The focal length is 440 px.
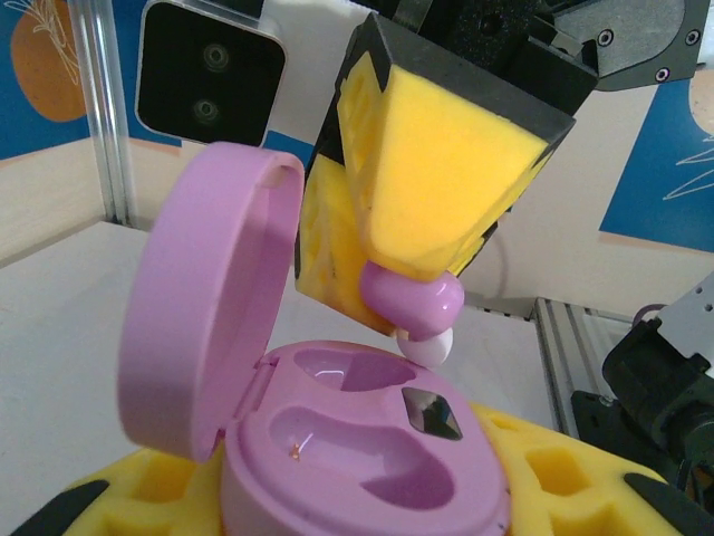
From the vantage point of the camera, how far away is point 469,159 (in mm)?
81

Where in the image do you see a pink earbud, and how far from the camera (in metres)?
(409, 303), 0.080 metres

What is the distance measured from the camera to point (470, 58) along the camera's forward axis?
12.6 centimetres

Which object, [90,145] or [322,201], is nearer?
[322,201]

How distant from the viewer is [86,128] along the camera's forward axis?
69.0cm

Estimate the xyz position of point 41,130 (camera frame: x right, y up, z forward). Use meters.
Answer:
(-0.448, 0.192, 0.614)

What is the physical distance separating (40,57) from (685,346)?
2.626ft

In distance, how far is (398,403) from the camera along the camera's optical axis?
73 mm

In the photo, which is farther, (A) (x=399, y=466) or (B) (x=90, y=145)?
(B) (x=90, y=145)

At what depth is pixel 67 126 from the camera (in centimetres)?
65.5

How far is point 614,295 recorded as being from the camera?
25.74 inches

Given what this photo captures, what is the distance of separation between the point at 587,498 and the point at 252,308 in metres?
0.062

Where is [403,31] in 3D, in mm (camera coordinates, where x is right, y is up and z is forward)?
(11, 57, 107)

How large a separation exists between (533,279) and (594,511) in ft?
2.167

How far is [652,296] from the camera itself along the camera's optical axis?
2.103ft

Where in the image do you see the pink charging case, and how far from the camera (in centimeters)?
(368, 475), 6.1 centimeters

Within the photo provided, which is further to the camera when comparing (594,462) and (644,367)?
(644,367)

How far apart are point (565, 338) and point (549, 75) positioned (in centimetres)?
54.1

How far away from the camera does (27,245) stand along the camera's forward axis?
2.070 ft
